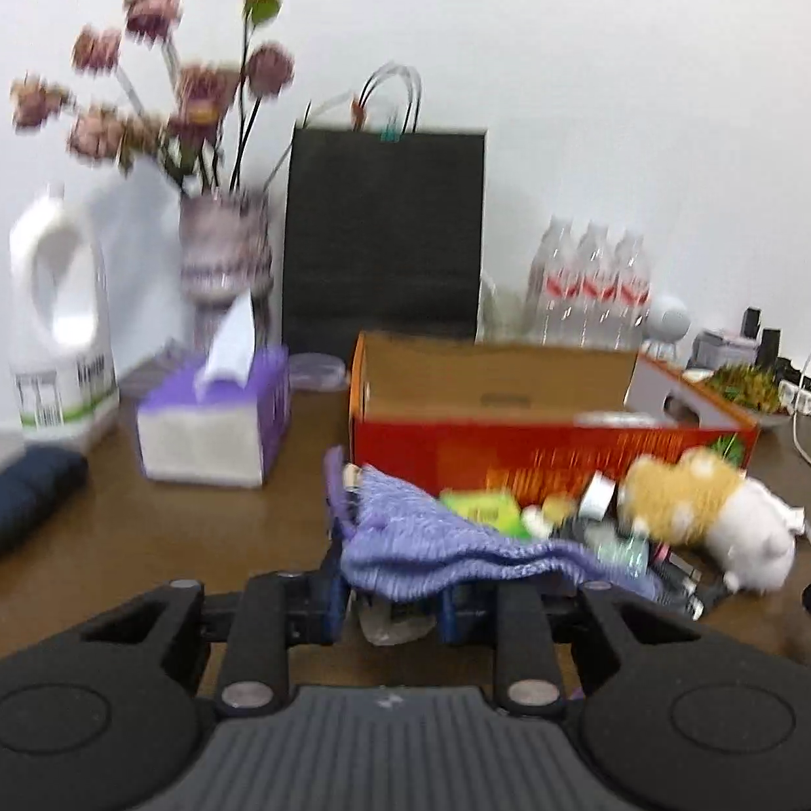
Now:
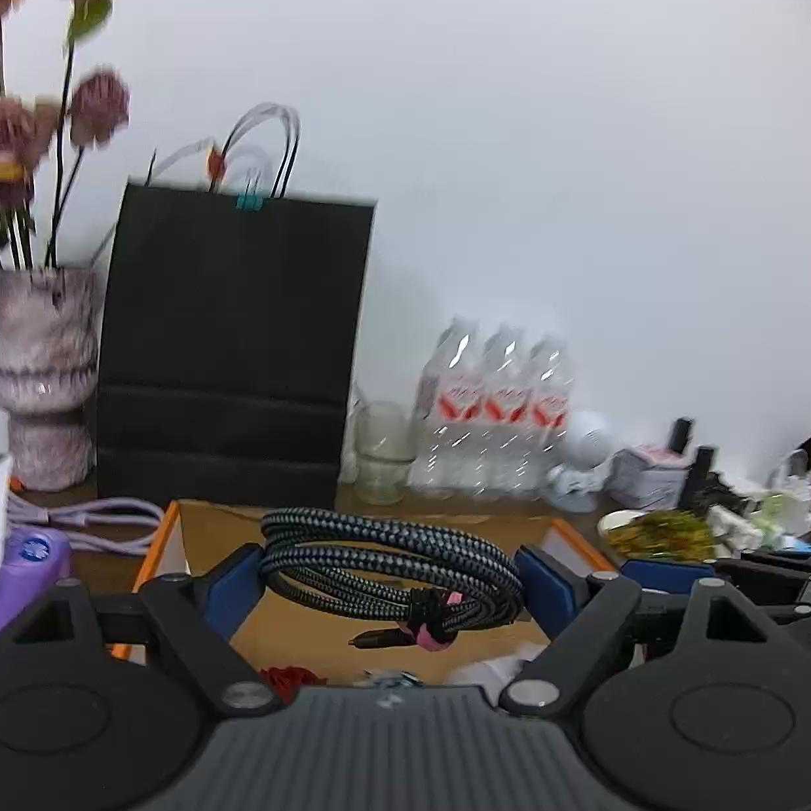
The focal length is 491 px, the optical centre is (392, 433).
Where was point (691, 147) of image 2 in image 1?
[731, 76]
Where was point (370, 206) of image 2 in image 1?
[481, 135]
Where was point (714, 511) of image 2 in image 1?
[782, 384]
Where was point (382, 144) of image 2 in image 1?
[480, 90]
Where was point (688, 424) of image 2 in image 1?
[757, 313]
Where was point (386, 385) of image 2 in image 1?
[505, 277]
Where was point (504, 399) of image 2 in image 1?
[597, 280]
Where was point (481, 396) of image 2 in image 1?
[579, 278]
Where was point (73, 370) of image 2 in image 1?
[256, 267]
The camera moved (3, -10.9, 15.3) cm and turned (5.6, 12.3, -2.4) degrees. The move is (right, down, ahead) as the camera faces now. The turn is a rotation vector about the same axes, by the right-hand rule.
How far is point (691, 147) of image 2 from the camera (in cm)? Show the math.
In image 1: (731, 76)
Lens distortion: too large to triangulate
Estimated depth ≈ 57.9 cm
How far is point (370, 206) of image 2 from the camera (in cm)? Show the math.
In image 1: (481, 135)
Lens distortion: too large to triangulate
Estimated depth ≈ 42.8 cm
